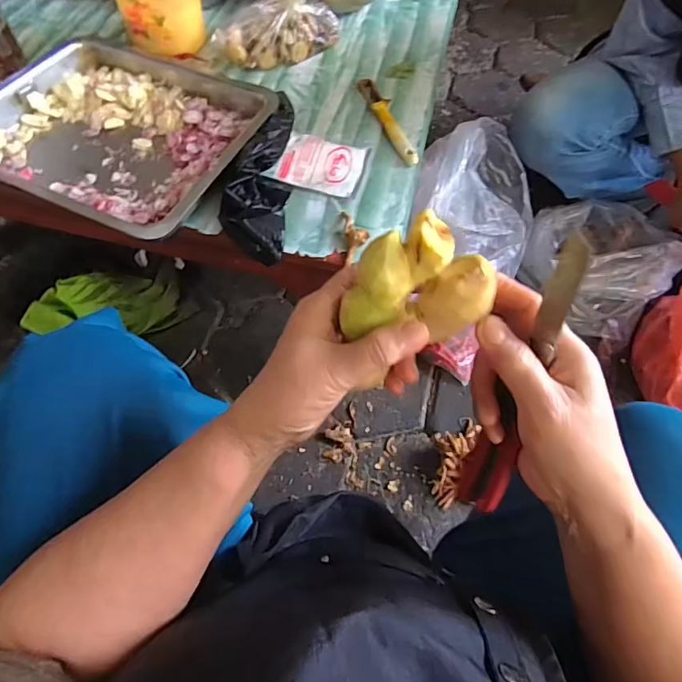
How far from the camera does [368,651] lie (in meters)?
0.225

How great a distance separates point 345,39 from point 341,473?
68.5 cm

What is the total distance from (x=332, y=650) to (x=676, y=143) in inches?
33.83

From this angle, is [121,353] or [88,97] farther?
[88,97]

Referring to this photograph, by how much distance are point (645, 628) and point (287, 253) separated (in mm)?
415

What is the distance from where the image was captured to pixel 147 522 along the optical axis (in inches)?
11.21

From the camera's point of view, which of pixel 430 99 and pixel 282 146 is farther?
pixel 430 99

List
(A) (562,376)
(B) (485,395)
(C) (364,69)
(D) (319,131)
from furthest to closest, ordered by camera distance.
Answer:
(C) (364,69) > (D) (319,131) > (B) (485,395) > (A) (562,376)

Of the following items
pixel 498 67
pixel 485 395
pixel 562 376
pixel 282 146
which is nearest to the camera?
pixel 562 376

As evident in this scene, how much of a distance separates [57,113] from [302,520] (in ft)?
1.936

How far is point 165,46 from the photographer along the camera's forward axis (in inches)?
24.71

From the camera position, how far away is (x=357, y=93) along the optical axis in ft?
2.085

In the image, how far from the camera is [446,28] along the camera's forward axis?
0.731m

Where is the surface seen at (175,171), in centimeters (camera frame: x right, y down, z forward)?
(-20.1, -20.6, 54.8)

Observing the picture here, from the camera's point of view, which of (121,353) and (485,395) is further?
(121,353)

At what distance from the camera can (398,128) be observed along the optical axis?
1.950ft

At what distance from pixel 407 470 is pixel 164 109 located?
2.064ft

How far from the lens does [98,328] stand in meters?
0.376

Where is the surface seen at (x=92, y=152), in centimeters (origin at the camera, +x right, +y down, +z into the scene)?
(-31.3, -23.8, 56.3)

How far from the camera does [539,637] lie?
0.287 meters

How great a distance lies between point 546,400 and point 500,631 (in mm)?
132

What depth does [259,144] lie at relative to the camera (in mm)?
514

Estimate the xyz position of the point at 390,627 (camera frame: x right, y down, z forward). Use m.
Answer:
(0.023, 0.134, 0.241)
